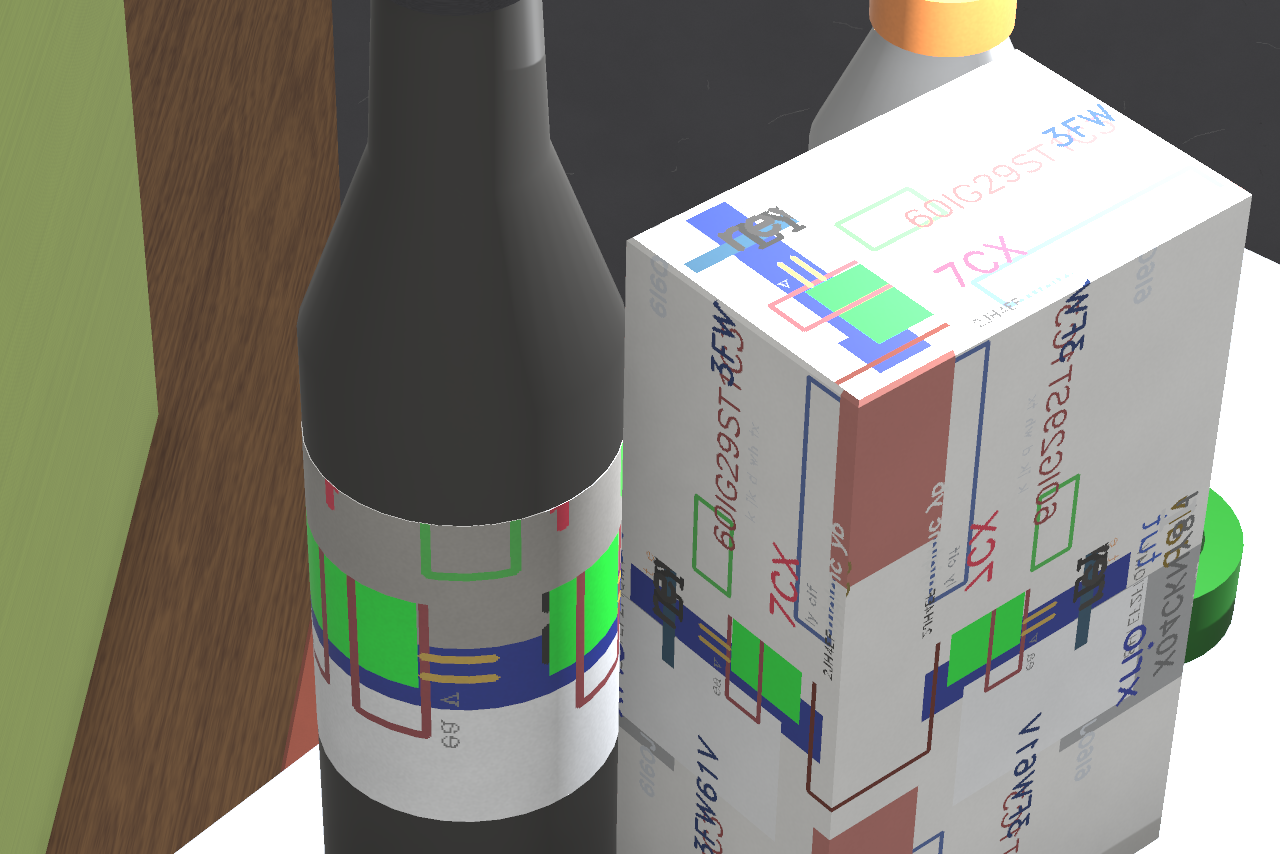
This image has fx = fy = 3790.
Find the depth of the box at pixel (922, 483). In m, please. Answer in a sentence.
It's 0.654 metres away.

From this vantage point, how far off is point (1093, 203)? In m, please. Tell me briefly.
Looks like 0.674 metres.

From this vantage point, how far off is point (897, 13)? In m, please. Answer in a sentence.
I'd say 0.764 metres.

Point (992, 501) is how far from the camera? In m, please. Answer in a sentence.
The depth is 0.672 metres.

